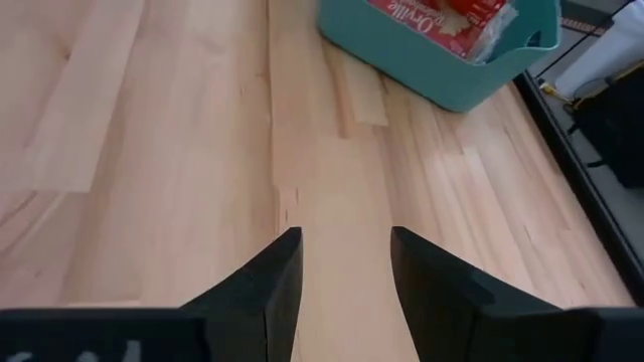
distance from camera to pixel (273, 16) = 0.41m
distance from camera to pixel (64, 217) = 0.23m
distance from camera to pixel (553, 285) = 0.33m
